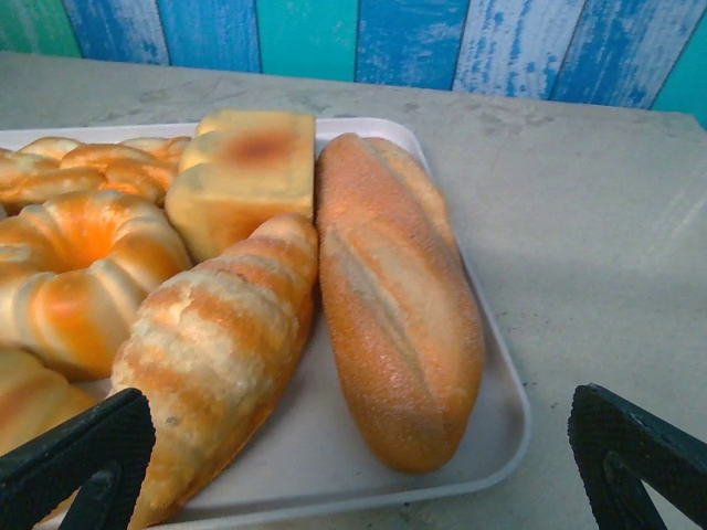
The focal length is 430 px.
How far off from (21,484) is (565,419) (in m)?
0.20

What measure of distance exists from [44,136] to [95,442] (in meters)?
0.32

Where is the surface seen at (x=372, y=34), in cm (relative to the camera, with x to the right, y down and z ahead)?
(1.8, -21.0, 39.7)

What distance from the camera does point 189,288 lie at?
160 millimetres

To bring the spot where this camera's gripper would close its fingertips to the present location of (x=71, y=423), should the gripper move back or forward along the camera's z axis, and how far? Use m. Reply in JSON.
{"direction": "back", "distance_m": 0.020}

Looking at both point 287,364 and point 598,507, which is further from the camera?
point 287,364

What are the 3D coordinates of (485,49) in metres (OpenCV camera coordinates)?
(0.121, -0.195, 0.393)

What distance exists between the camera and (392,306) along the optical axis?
0.550ft

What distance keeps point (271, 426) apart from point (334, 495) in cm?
3.8

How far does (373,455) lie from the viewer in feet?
0.57

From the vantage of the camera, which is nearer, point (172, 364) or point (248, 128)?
point (172, 364)

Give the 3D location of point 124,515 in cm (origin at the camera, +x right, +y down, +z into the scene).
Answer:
(-4.6, 5.0, 8.6)

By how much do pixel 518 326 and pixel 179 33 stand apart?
0.41m

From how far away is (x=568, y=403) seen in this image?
7.73 inches

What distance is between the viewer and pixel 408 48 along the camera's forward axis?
40.1 centimetres

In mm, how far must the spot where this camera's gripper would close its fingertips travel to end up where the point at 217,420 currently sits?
73

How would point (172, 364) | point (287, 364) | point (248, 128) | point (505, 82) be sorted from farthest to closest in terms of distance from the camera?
point (505, 82) > point (248, 128) > point (287, 364) > point (172, 364)

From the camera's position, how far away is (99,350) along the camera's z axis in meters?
0.18

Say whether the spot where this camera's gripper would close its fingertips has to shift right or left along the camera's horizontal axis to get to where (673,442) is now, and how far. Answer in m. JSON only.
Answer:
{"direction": "right", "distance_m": 0.048}

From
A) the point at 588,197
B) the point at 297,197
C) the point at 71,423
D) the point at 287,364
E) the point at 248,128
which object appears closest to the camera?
the point at 71,423

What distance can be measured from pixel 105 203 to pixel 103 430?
157 mm

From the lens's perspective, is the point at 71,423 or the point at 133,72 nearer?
the point at 71,423

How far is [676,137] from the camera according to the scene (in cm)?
36.6

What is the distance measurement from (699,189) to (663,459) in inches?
13.14

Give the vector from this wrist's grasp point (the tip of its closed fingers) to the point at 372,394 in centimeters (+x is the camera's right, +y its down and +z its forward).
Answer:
(0.6, 1.6, 6.4)

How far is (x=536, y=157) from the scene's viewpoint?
33.5 cm

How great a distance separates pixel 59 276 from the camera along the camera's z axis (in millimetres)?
176
